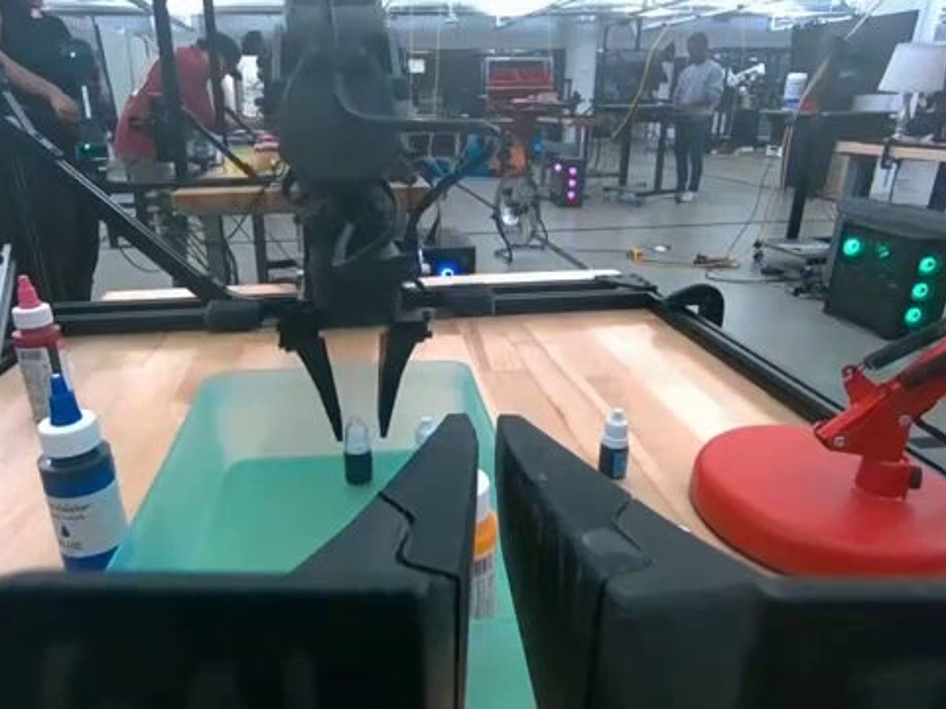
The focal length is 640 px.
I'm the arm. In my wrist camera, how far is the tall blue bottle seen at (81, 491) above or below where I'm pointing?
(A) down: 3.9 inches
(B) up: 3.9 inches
A
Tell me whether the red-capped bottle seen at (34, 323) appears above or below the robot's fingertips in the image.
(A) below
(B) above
B
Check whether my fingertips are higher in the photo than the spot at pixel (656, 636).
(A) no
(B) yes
B
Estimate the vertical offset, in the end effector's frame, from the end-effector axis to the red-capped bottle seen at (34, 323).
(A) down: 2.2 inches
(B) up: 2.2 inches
A
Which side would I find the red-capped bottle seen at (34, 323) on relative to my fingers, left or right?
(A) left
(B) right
A
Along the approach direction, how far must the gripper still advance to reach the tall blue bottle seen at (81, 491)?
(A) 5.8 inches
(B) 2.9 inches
A
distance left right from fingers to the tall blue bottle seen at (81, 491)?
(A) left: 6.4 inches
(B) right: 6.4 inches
A
